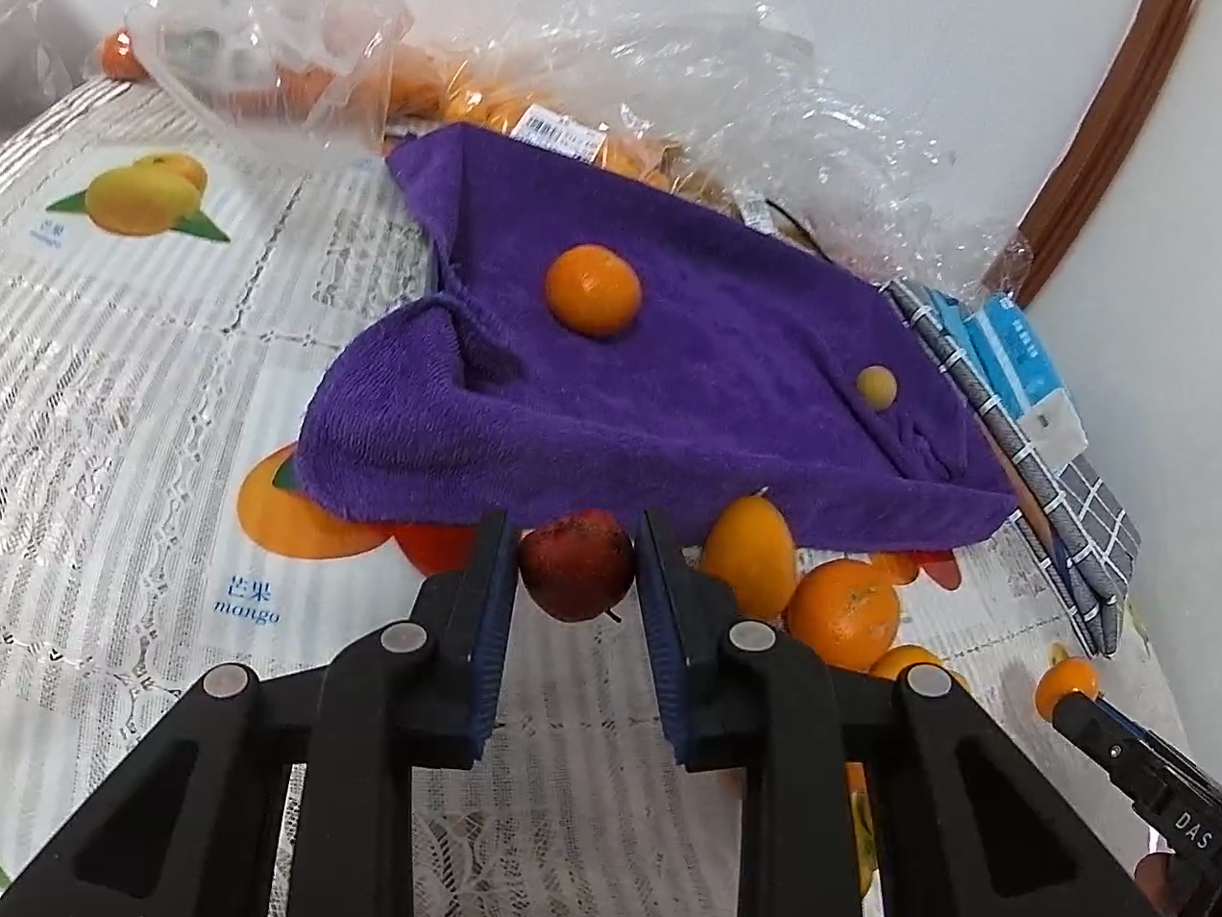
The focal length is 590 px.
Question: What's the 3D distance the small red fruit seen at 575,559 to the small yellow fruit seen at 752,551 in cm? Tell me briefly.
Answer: It's about 8.5 centimeters.

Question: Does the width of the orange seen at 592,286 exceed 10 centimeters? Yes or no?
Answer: no

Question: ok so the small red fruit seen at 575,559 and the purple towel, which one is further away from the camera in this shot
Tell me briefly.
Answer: The purple towel is further away.

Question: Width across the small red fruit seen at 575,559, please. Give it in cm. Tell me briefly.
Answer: Around 2.2 centimeters across.

